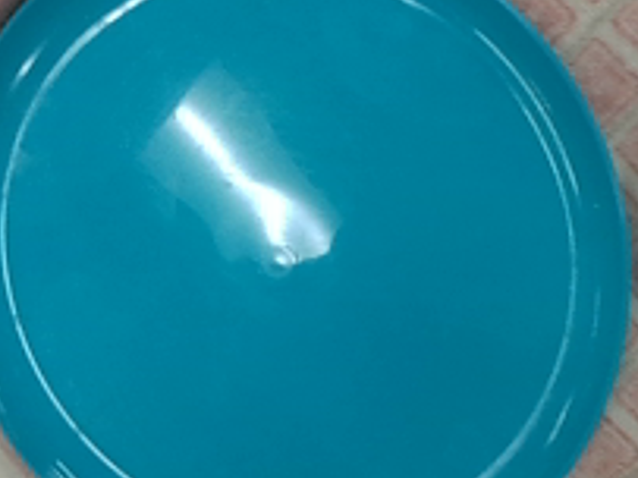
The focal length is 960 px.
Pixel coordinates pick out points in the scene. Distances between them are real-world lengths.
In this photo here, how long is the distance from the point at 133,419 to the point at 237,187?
0.229ft

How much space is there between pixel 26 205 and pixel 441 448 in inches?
4.97

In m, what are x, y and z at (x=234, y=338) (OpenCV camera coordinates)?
(-0.022, 0.026, 0.256)

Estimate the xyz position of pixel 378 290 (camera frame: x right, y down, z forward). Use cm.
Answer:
(1.5, 1.3, 24.5)

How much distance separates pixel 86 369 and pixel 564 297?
12.8 cm

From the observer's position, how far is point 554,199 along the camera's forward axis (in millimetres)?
232

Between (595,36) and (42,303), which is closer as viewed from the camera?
(595,36)

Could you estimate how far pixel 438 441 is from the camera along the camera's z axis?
247 mm

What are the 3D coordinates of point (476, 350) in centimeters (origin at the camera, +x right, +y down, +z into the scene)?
(4.0, 2.8, 24.2)

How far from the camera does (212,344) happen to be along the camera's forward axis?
25.8 centimetres

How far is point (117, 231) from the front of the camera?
259mm

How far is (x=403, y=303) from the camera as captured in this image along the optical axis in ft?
0.802

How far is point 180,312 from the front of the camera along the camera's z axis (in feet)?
0.847

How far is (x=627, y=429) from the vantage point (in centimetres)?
23.9

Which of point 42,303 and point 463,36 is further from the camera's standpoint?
point 42,303

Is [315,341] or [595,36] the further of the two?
[315,341]

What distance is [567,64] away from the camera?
230 mm

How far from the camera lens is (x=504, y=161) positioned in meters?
0.233

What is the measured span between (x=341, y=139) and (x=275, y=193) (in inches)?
0.87

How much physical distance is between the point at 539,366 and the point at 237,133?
0.097 meters

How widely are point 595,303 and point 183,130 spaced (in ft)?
0.370
